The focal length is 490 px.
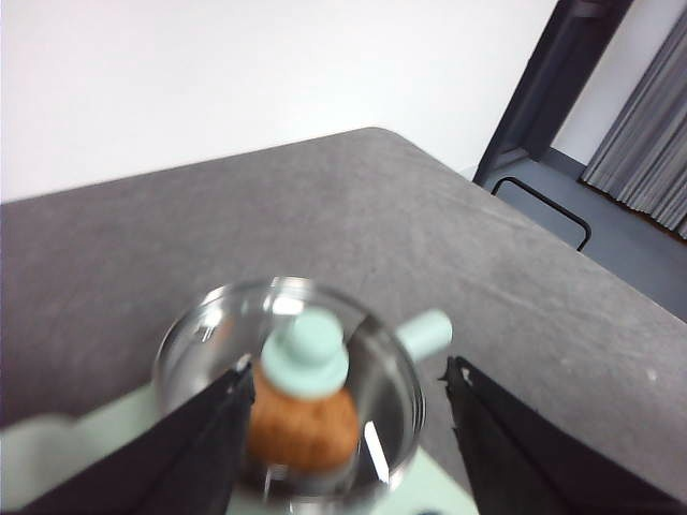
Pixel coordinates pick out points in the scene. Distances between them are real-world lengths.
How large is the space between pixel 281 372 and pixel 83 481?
0.189 metres

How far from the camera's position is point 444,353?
0.543 m

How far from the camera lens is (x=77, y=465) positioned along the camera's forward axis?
26.8cm

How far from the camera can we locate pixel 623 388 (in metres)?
0.587

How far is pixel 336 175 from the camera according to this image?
77.0cm

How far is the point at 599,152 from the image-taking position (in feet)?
10.122

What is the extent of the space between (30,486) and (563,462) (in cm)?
28.1

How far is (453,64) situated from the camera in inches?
41.30

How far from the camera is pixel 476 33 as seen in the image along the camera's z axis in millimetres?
1043

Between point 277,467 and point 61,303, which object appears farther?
point 61,303

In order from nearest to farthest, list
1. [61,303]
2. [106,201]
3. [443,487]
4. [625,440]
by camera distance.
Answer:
1. [443,487]
2. [61,303]
3. [625,440]
4. [106,201]

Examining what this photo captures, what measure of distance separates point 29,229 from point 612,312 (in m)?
0.741

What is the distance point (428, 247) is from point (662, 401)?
0.342m

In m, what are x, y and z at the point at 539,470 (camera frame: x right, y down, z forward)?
(0.028, 0.032, 0.074)

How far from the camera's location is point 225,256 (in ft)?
1.817

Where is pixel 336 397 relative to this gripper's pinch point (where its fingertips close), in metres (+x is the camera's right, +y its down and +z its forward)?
(-0.010, 0.055, 0.172)

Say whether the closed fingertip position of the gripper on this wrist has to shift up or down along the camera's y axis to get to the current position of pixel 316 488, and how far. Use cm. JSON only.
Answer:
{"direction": "down", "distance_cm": 8.9}

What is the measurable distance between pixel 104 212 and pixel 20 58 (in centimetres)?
16.9

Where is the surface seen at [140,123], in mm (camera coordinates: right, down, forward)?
(-251, -160, 583)

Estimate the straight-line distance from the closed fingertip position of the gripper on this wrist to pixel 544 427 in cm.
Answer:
5.0

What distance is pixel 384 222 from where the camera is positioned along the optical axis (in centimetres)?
70.8

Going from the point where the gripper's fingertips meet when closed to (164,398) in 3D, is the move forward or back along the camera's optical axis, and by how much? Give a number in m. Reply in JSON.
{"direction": "forward", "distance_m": 0.129}

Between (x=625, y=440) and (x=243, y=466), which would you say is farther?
(x=625, y=440)

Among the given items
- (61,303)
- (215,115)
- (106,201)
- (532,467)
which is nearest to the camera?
(532,467)

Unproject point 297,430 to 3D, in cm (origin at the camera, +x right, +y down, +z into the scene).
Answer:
(-2.9, 9.5, 26.9)

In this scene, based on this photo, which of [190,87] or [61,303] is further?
[190,87]

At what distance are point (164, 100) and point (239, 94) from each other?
0.112 metres
